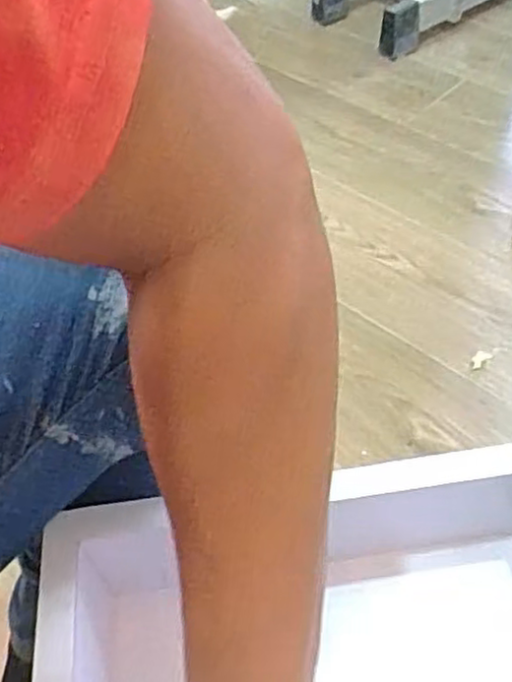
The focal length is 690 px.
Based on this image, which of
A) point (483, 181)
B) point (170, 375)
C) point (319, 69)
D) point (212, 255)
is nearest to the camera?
point (212, 255)

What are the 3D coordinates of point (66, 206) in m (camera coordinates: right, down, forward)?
(-0.049, -0.035, 0.184)

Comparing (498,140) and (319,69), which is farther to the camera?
(319,69)

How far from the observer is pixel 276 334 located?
22.8cm

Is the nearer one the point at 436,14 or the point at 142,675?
the point at 142,675

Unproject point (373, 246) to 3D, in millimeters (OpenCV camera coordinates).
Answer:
(173, -139, 1008)

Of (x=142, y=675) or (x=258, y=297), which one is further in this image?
(x=142, y=675)

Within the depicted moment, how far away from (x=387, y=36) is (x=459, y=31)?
17.6 cm

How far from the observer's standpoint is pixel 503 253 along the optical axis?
96.8 centimetres

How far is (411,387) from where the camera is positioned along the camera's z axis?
32.64 inches

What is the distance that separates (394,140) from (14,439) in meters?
0.99

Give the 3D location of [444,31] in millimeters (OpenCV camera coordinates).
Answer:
(373, -612, 1359)

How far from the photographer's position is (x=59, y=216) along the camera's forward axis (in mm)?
187

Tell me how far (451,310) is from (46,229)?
0.78 m

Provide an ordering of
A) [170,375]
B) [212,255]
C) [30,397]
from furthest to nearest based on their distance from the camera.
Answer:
[30,397], [170,375], [212,255]

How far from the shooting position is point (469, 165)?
1117 millimetres

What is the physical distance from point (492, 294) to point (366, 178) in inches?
12.87

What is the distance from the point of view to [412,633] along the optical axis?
1.446ft

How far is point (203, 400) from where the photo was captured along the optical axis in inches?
9.34

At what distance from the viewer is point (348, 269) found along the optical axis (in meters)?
0.98

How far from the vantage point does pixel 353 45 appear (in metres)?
1.41

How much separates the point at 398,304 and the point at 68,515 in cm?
61.8

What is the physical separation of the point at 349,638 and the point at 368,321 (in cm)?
52.2
